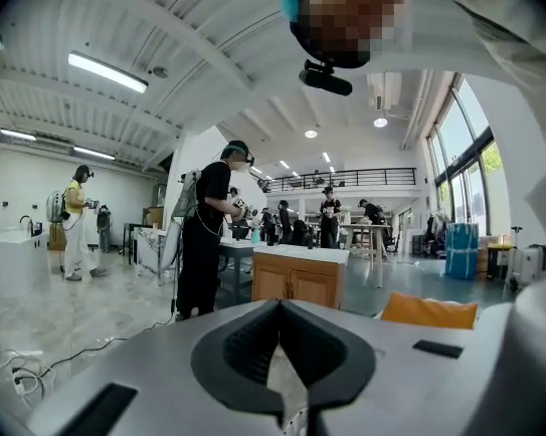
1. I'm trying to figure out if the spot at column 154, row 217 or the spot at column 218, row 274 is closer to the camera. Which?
The spot at column 218, row 274 is in front.
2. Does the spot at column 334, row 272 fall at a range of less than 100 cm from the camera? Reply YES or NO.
YES
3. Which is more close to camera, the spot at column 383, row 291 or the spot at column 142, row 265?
Pretty sure it's the spot at column 383, row 291.
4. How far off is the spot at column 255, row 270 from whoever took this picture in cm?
I'd estimate 104 cm.
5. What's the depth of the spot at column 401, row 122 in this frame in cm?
Close to 439 cm.
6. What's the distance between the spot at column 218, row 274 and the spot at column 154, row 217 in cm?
278 cm or so.
